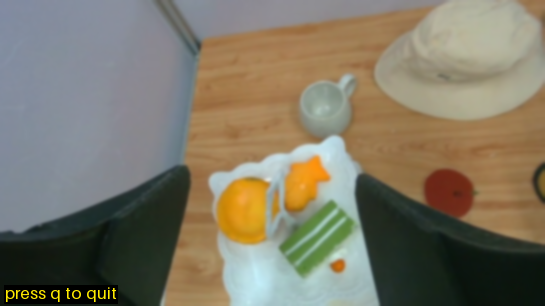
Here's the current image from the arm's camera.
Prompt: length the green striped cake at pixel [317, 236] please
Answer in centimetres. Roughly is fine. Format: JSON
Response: {"value_cm": 6}

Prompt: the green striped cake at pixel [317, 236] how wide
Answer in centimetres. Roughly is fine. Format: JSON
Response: {"value_cm": 3}

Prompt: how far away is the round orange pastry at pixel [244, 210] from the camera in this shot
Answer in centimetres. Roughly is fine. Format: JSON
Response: {"value_cm": 28}

